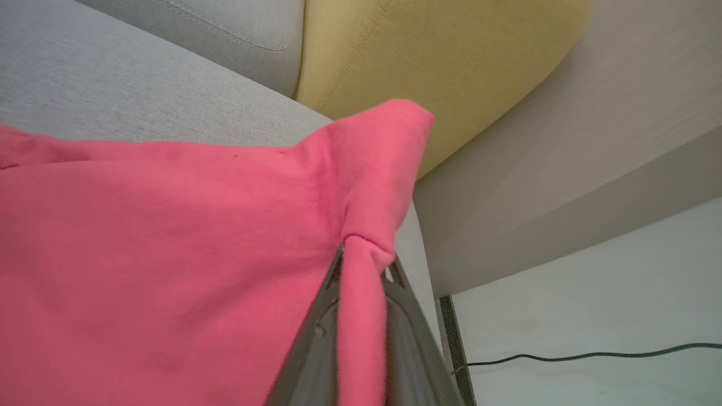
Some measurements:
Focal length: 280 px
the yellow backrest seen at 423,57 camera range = 368 millimeters.
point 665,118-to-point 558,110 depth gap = 103 millimeters.
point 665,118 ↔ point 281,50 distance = 537 millimeters.
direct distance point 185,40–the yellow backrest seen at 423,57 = 322 millimeters.
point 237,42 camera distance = 399 millimeters.
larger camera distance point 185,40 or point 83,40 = Point 185,40.
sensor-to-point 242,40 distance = 404 millimeters.
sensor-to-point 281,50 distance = 454 millimeters.
